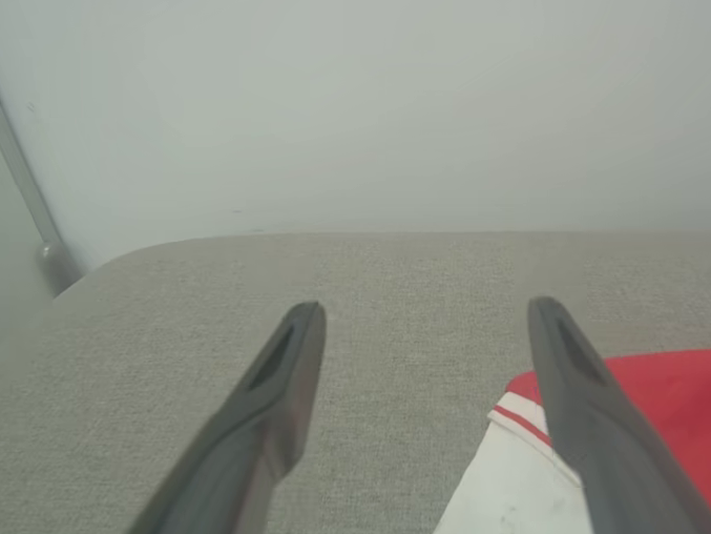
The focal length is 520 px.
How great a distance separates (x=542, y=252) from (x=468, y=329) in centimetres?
12.6

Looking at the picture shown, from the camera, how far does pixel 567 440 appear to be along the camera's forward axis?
0.245ft

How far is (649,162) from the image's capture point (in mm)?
568

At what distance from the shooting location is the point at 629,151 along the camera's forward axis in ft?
1.87

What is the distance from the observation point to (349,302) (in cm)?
37.1

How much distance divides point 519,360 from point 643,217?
1.408 feet

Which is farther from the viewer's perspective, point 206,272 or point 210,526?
point 206,272

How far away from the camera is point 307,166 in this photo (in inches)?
26.31

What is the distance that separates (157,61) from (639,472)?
69.1 centimetres

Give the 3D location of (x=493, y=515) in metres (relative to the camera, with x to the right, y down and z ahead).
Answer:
(0.059, 0.107, 0.211)

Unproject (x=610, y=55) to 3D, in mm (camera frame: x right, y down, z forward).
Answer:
(277, -234, 525)

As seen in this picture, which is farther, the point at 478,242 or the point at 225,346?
the point at 478,242

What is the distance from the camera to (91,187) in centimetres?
74.9

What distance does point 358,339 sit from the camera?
330mm

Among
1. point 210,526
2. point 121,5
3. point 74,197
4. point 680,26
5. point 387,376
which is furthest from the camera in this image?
point 74,197

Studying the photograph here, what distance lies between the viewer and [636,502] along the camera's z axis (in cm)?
5.7

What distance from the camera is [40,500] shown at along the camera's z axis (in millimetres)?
265

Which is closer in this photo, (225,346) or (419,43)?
(225,346)

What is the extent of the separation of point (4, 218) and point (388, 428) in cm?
65.7

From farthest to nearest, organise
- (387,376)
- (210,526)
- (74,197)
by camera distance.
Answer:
(74,197), (387,376), (210,526)

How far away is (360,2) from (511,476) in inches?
20.10

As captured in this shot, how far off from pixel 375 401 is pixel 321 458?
43 millimetres

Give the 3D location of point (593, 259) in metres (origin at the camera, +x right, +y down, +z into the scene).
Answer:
(0.188, -0.007, 0.383)
